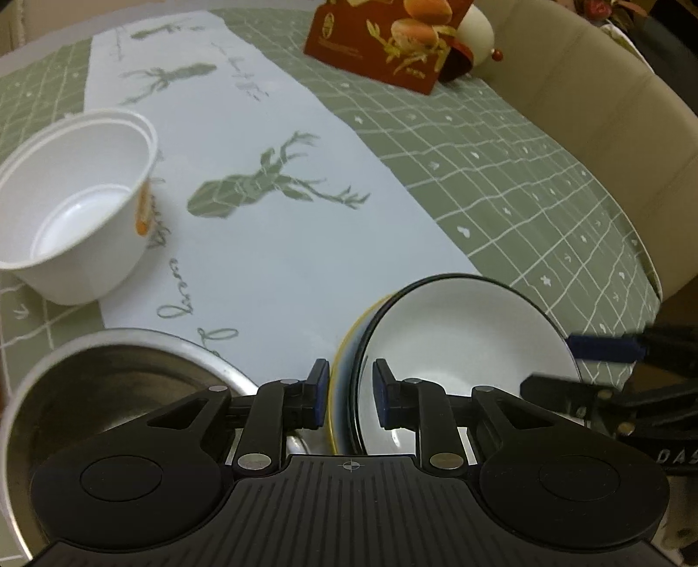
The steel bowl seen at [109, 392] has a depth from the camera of 0.13 metres.
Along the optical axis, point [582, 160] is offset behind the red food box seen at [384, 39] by 0.12 metres.
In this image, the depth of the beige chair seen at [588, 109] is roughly 0.49 metres.
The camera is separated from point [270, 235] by 0.25 metres.
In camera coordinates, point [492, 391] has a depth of 0.09 metres.
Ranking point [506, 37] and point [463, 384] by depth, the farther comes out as point [506, 37].
